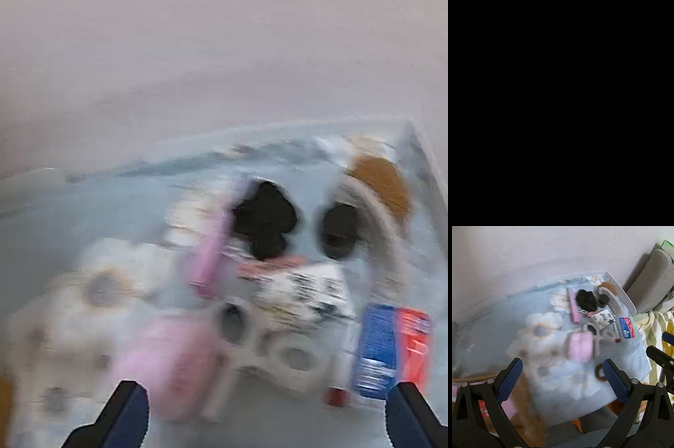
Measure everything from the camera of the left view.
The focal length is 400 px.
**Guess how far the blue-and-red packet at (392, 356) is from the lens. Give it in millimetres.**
~222 millimetres

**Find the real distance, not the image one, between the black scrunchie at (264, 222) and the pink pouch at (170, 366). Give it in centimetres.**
~12.9 centimetres

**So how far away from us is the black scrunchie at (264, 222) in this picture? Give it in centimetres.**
~31.0 centimetres

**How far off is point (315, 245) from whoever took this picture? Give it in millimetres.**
~317 millimetres

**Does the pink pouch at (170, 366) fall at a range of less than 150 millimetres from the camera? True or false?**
False

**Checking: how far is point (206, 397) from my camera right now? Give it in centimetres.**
~24.9 centimetres

